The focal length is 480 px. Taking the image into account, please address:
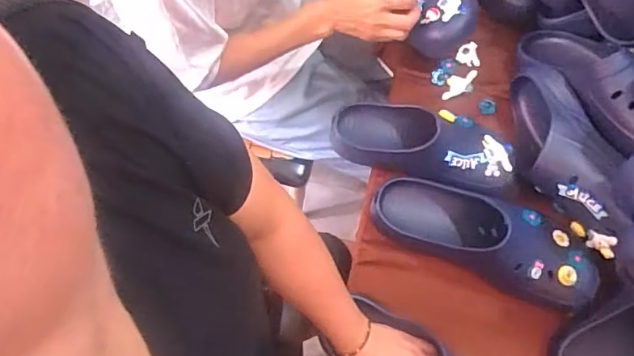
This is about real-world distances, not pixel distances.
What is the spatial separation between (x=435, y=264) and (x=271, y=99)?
0.411 metres

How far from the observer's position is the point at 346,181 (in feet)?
4.685

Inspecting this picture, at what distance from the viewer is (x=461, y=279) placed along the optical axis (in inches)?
26.98

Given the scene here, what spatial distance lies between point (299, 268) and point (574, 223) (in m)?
0.408

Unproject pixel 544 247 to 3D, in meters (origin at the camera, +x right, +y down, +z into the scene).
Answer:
(0.304, 0.092, 0.640)

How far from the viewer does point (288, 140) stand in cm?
88.7

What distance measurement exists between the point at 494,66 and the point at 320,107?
0.982 ft

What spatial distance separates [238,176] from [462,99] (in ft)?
1.679

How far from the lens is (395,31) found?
691mm

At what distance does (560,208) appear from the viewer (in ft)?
2.247

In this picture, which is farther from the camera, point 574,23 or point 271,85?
point 271,85

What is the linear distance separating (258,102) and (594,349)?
2.075ft

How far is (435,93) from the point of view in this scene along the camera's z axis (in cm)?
77.4

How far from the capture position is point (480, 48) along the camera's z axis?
2.575 ft

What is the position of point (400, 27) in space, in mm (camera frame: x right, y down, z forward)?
(120, -215, 686)

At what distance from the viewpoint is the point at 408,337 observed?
60.3 cm

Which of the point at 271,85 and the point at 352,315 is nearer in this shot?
the point at 352,315

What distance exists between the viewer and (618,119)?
24.81 inches

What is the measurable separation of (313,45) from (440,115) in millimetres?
307

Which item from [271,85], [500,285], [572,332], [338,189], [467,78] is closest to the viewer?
[572,332]

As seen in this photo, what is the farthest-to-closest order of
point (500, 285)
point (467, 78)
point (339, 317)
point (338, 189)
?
point (338, 189) > point (467, 78) > point (500, 285) > point (339, 317)

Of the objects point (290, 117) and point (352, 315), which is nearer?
point (352, 315)

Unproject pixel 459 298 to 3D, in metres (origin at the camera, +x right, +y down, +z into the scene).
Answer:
(0.202, 0.171, 0.677)
